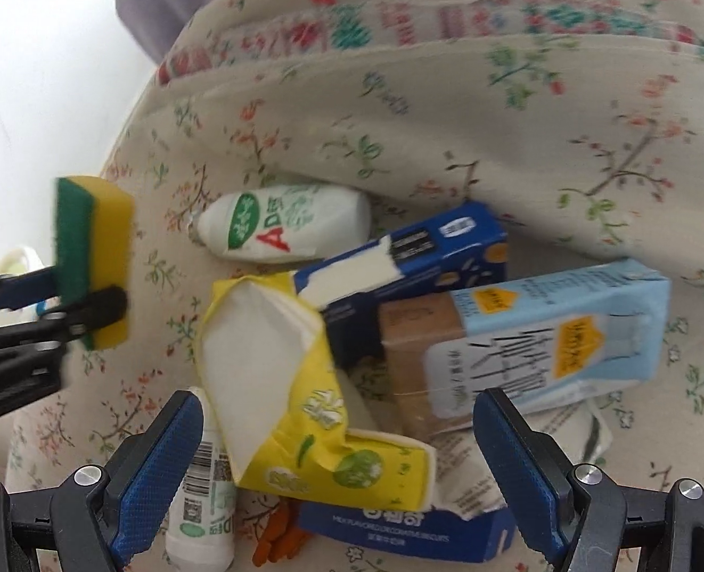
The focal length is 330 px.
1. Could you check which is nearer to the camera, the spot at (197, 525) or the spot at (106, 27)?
The nearer one is the spot at (197, 525).
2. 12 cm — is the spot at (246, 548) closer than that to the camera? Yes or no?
No.
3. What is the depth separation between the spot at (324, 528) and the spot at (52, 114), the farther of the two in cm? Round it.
My estimate is 37 cm.
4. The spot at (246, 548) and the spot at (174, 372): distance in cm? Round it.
Close to 12 cm.
